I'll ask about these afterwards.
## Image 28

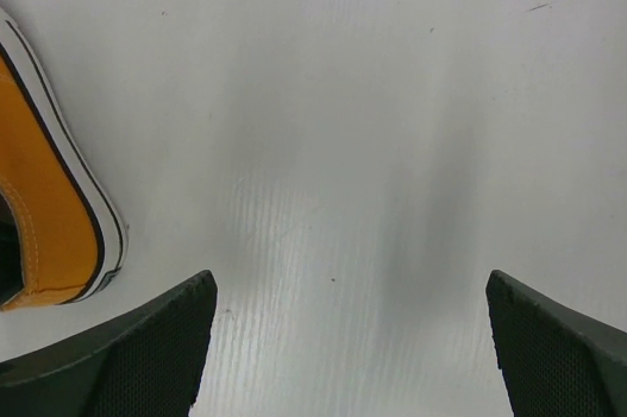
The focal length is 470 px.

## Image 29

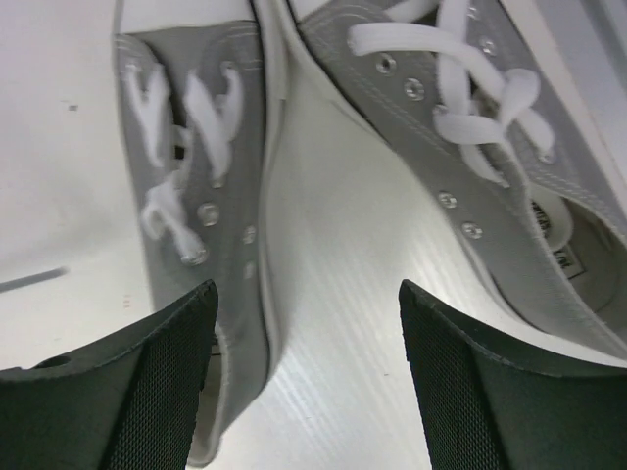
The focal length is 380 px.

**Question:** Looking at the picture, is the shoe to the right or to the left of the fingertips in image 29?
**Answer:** right

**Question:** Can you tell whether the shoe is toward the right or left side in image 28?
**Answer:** left

